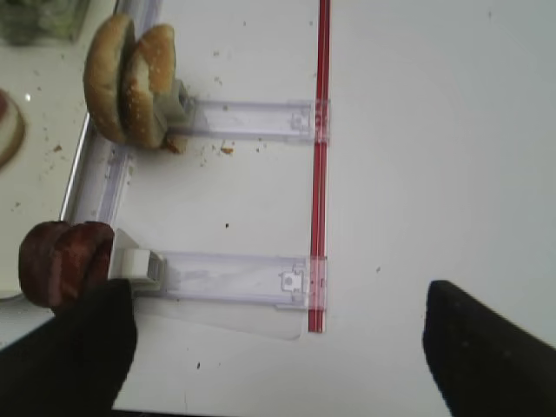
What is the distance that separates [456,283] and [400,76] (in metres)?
0.182

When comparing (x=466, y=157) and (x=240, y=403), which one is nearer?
(x=240, y=403)

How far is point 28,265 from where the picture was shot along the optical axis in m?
0.244

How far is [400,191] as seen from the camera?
13.04 inches

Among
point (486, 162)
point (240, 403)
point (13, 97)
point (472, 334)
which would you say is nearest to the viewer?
point (472, 334)

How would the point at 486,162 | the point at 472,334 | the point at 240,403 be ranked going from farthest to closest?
1. the point at 486,162
2. the point at 240,403
3. the point at 472,334

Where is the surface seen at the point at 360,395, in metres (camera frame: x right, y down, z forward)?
(0.053, 0.131, 0.280)

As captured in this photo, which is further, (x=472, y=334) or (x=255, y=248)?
(x=255, y=248)

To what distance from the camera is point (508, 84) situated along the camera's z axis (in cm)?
36.7

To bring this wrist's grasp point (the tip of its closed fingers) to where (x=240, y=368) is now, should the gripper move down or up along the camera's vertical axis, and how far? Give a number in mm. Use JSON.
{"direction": "down", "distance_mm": 84}

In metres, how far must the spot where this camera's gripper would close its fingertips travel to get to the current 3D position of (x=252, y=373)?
0.189

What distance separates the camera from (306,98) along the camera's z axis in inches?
14.41

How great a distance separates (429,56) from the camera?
381 mm

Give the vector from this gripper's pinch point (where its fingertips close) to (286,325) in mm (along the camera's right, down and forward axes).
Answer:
(4, 58, 177)

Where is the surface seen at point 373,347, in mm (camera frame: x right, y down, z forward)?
(63, 103, 290)

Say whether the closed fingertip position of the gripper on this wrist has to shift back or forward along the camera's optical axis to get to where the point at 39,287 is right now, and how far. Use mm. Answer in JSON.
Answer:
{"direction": "forward", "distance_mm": 125}

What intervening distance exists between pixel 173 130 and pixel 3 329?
190 mm

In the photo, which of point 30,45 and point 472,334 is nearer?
point 472,334

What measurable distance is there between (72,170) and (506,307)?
328 mm

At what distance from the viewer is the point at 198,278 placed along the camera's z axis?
309 millimetres

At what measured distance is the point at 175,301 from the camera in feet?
0.997

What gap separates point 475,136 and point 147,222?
271 mm

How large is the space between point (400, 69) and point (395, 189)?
0.380 feet

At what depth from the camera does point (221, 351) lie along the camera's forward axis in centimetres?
29.1

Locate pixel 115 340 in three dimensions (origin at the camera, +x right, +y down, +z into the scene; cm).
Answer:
(-3.9, 3.5, 10.1)

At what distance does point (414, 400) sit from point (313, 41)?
0.302 meters

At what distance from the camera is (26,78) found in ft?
1.236
